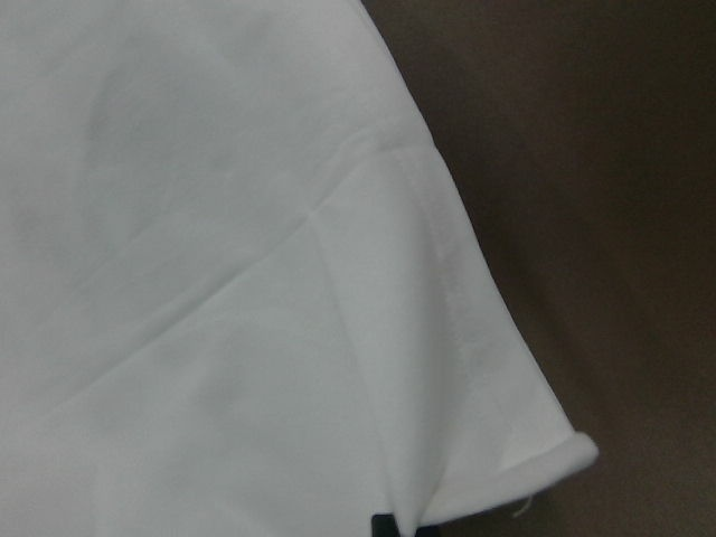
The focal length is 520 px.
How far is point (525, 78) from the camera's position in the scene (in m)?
0.207

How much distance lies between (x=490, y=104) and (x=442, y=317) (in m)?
0.092

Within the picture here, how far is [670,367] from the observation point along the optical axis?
0.204 m

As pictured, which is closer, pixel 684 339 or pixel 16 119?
pixel 684 339

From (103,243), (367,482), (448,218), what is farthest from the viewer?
(103,243)

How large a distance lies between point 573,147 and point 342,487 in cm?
15.5

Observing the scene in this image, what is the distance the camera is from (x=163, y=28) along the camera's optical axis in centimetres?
21.8

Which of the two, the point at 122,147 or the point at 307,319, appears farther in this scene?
the point at 122,147

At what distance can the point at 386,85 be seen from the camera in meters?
0.196

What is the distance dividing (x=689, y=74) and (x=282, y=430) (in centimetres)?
21.0

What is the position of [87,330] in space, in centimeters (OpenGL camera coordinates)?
(-11.8, -2.8, -22.5)

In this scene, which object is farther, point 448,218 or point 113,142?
point 113,142

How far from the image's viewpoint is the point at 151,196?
0.224 metres

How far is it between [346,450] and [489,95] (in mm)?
147

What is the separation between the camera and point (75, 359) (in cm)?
22.6

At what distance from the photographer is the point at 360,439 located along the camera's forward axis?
0.558ft

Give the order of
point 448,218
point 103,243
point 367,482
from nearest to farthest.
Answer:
point 367,482
point 448,218
point 103,243

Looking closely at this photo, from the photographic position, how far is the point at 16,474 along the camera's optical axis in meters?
0.225

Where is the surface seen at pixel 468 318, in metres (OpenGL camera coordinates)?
(0.037, -0.018, -0.177)

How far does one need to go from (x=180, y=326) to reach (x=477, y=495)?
0.134 m

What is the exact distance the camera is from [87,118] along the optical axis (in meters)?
0.225

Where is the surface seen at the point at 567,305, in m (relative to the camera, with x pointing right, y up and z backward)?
(0.084, -0.016, -0.209)

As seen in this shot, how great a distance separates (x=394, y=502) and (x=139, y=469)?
120 millimetres
